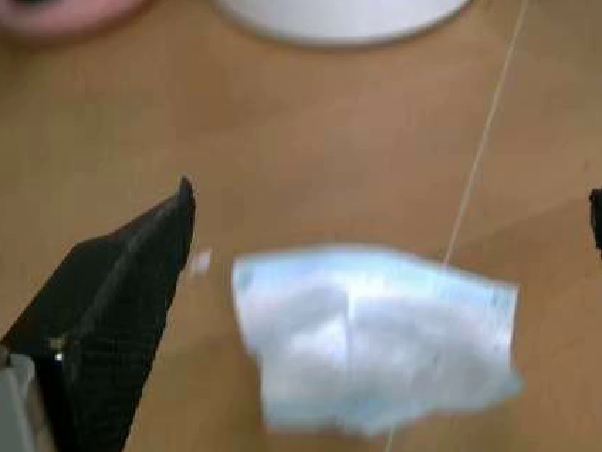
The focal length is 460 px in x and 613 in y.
**Please tell me the depth of the light blue face mask as seen from the camera.
(1) 18 cm
(2) 26 cm**
(2)

**Longest side of the light blue face mask — how long?
(1) 33 cm
(2) 15 cm**
(2)

